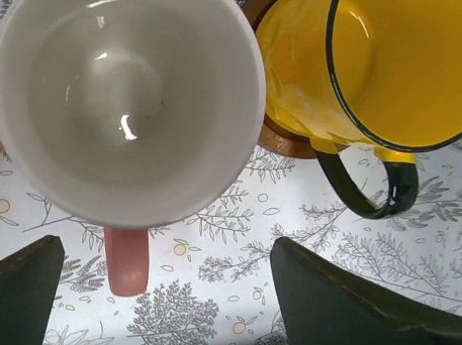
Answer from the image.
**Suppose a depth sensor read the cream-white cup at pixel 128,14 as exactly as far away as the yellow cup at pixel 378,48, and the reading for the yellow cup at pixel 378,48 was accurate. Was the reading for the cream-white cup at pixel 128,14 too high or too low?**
Too high

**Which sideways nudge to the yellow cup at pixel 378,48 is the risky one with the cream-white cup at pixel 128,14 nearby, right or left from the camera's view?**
Left

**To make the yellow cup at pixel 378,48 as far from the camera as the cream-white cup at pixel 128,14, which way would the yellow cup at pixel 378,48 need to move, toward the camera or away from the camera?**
Toward the camera

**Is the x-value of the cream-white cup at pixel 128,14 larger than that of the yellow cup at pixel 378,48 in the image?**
No

